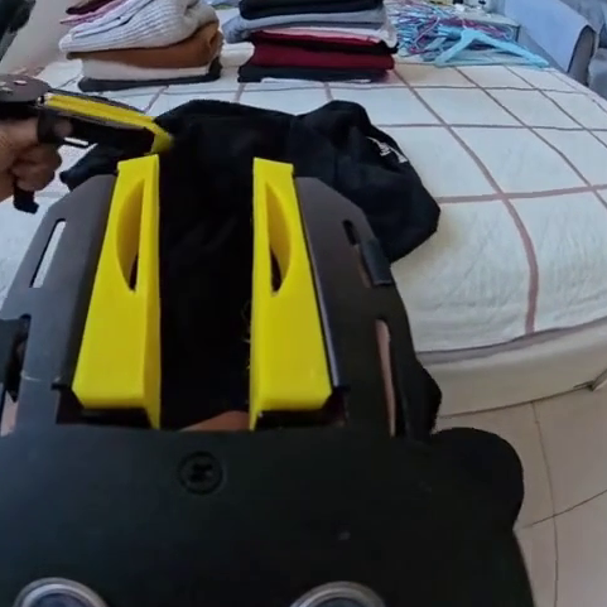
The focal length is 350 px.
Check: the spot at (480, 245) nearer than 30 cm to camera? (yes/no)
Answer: No.
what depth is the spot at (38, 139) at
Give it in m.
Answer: 0.193 m.
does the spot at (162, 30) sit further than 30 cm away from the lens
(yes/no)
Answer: Yes.
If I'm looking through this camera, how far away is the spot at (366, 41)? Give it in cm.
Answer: 55.5 cm.
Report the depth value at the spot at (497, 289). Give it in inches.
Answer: 14.3 in.
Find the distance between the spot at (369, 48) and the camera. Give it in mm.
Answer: 570 mm.
